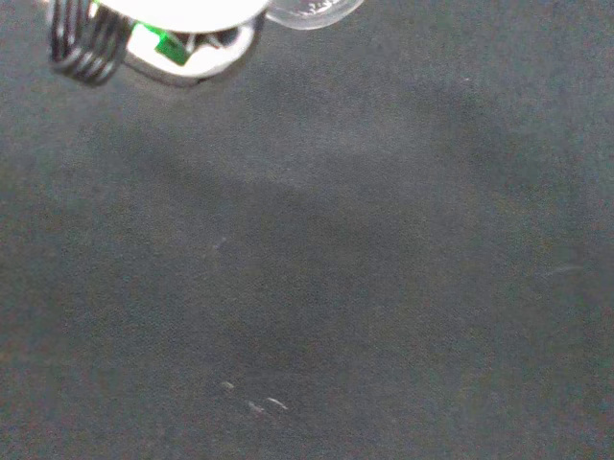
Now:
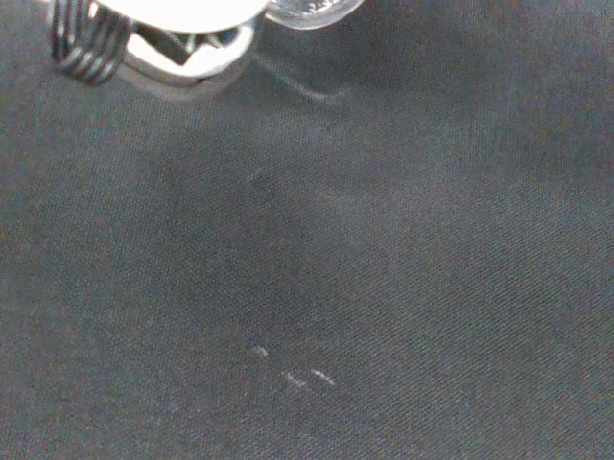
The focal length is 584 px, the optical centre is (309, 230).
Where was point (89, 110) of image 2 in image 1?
[88, 200]
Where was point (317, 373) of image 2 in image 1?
[273, 400]
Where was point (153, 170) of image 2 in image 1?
[140, 244]
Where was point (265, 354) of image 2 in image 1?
[231, 387]
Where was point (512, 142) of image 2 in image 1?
[428, 205]
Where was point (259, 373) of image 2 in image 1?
[227, 402]
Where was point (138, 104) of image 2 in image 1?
[126, 193]
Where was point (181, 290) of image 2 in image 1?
[164, 339]
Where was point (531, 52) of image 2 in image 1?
[443, 130]
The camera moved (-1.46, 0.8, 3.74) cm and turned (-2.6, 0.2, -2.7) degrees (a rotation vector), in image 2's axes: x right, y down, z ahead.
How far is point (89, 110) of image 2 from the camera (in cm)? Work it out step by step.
Same point in image 1: (88, 200)
Lens distortion: small
Without the rotation = (88, 200) rotated by (2.6, -0.2, 2.7) degrees = (87, 163)
Disparity in y = 163 - 110 = 53 px
Pixels from centre = 163 - 230 = -67 px
Depth = (focal length * move down - pixels from centre * move ahead) / disparity = (584 * 0.8 - (-67) * 3.74) / 53 = (467.2 - (-250.58)) / 53 = 717.78 / 53 = 13.5 cm
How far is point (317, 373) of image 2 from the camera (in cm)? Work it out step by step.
Same point in image 1: (273, 400)
Lens distortion: small
Without the rotation = (273, 400) rotated by (2.6, -0.2, 2.7) degrees = (264, 370)
Disparity in x = 264 - 317 = -53 px
Pixels from centre = 264 - 309 = -45 px
Depth = (focal length * move right - pixels from centre * move ahead) / disparity = (584 * (-1.46) - (-45) * 3.74) / (-53) = (-852.64 - (-168.3)) / (-53) = -684.34 / (-53) = 12.9 cm
